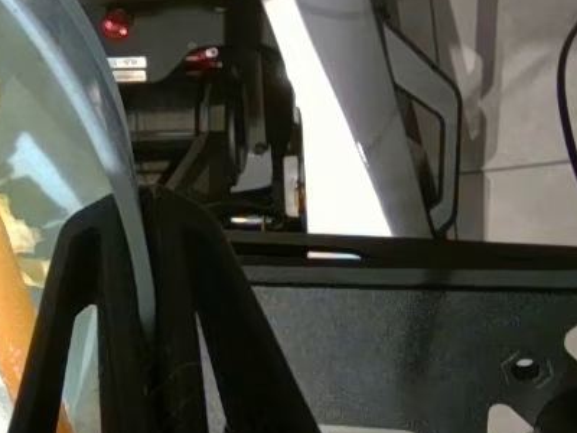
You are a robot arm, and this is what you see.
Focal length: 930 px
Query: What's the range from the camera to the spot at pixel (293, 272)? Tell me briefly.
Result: 255 mm from the camera.
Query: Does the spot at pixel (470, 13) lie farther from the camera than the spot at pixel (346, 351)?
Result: Yes
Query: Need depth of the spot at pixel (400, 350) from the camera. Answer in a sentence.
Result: The depth is 256 mm.
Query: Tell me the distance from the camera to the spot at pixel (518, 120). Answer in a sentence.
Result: It's 1179 mm away.
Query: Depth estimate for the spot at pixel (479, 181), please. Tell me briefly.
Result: Approximately 1222 mm.
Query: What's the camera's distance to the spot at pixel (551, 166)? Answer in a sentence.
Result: It's 1202 mm away.
